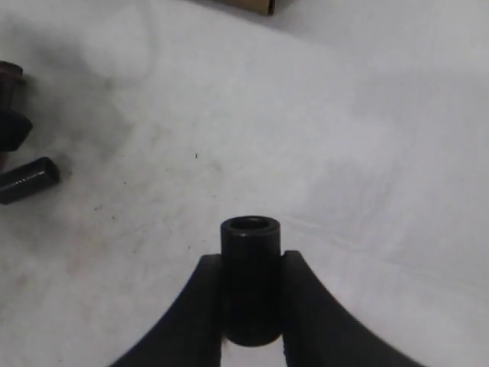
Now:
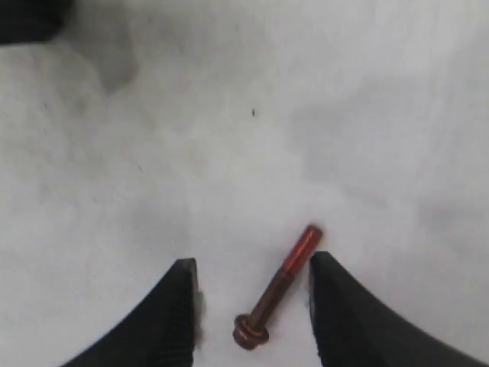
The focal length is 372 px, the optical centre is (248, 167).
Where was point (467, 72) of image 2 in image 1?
[376, 277]
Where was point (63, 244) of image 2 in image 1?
out of view
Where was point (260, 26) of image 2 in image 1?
[202, 184]
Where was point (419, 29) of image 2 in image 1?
[342, 227]
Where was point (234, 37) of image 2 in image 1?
[174, 187]
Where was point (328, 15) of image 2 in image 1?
[266, 192]
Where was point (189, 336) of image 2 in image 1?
on the gripper
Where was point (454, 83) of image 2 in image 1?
[364, 285]
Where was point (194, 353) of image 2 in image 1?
on the gripper
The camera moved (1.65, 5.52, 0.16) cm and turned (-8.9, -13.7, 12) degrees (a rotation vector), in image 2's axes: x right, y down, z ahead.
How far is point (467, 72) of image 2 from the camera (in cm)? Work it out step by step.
In image 1: (376, 277)
Lens distortion: small
With the camera's turn undone = (376, 277) rotated by (8.9, 13.7, -12) degrees = (497, 185)
Shift in y = 185 - 72 = 113 px
Pixels from centre = 185 - 167 = 18 px
Depth = (focal length · move down - pixels from centre · move ahead) / shift = (372 · 5.52 - 18 · 0.16) / 113 = (2053.44 - 2.88) / 113 = 2050.56 / 113 = 18.1 cm
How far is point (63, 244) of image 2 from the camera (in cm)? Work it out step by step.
In image 1: out of view, so can't triangulate
Depth by eye ≈ 24.0 cm
